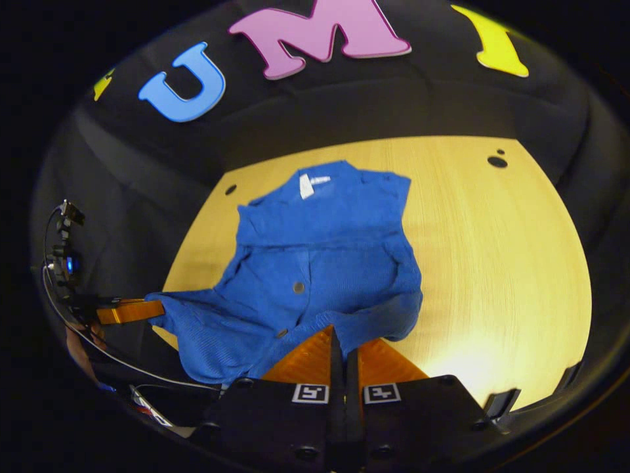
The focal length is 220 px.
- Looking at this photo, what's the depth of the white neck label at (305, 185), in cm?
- It's about 56.5 cm away.
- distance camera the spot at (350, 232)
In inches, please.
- Looks like 15.6 in.
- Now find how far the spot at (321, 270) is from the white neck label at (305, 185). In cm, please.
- Approximately 29.9 cm.
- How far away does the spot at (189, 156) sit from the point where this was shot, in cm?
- Roughly 74.6 cm from the viewpoint.
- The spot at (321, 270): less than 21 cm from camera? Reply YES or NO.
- NO.
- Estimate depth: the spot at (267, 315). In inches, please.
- 14.4 in or so.
